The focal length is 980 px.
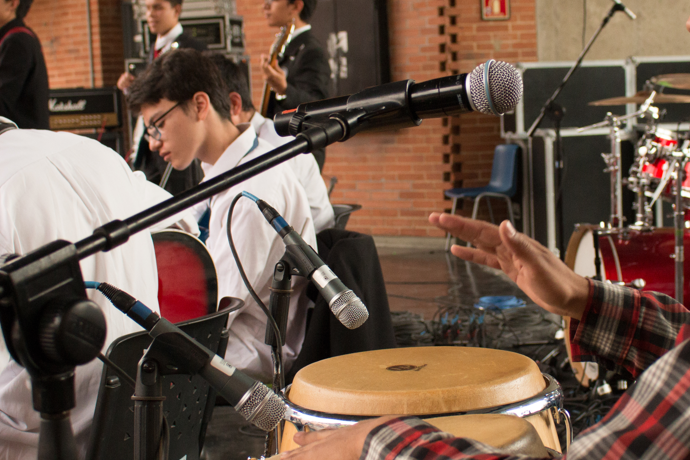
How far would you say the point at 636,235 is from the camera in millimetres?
4448

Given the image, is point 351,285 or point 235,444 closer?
point 351,285

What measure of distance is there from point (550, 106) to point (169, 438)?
18.1ft

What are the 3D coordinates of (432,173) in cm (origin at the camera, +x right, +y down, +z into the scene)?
(80, -51, 902)

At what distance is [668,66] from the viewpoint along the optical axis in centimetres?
805

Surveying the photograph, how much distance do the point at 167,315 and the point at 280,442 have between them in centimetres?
85

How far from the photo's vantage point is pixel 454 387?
150cm

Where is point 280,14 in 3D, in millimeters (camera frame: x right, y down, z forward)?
(-384, -1308, 6105)

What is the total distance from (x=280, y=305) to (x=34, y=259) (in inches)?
57.3

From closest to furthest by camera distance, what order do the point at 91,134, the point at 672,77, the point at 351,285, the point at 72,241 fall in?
the point at 72,241 < the point at 351,285 < the point at 672,77 < the point at 91,134

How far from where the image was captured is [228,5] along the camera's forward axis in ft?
35.3

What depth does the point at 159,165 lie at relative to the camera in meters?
5.59

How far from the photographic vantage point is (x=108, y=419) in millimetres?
1913

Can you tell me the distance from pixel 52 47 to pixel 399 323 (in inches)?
321

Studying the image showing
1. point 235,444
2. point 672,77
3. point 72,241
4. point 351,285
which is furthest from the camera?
point 672,77

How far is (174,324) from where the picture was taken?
1.67 metres

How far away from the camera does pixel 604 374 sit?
403cm

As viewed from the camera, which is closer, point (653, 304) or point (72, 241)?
point (653, 304)

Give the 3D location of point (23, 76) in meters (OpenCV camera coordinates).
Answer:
(-1.81, -0.87, 5.81)

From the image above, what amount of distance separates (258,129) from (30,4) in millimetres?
2618

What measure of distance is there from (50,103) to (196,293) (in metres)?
6.36

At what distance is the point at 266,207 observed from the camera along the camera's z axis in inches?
82.5

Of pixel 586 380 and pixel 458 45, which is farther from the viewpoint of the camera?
pixel 458 45
